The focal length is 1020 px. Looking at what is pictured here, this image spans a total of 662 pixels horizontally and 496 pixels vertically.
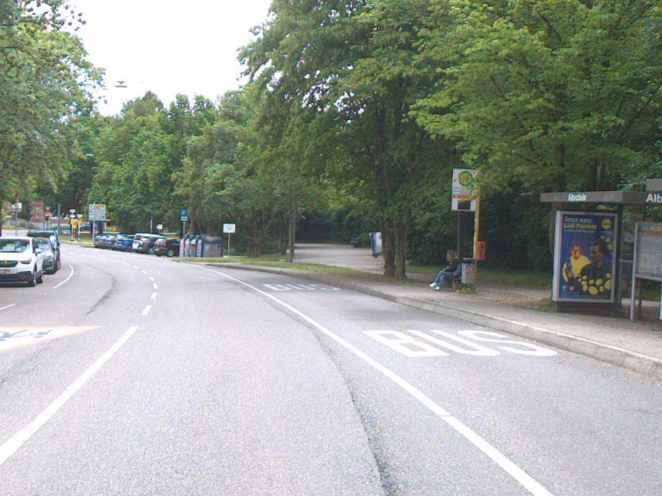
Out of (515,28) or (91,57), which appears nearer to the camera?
(515,28)

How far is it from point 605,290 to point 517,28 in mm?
6563

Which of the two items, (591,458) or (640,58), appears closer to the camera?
(591,458)

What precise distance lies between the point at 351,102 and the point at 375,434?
102 ft

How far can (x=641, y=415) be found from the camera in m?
9.32

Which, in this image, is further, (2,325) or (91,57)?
(91,57)

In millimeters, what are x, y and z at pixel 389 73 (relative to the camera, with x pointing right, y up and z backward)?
(1892, 5358, -32940)

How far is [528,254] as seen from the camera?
153 ft

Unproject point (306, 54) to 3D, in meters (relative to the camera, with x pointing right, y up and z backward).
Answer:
(-0.88, 6.56, -36.23)

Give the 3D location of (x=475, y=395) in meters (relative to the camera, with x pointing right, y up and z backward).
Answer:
(1.44, -1.40, -10.26)

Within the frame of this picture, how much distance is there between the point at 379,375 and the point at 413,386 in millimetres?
951

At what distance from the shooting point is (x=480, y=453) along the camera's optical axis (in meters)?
7.49

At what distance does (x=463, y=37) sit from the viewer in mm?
24378

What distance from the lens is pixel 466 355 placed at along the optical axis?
1391 centimetres

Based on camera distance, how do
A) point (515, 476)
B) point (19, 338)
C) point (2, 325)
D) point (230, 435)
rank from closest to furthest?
point (515, 476)
point (230, 435)
point (19, 338)
point (2, 325)

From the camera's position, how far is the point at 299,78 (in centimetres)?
3850

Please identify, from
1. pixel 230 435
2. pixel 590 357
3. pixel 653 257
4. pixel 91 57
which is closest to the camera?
pixel 230 435

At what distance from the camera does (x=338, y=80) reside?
110 ft

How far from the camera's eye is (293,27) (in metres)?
36.7

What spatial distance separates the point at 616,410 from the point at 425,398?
5.87 feet

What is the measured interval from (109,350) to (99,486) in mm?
7562

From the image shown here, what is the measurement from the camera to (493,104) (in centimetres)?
2279

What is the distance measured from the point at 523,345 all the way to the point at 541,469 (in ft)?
27.0
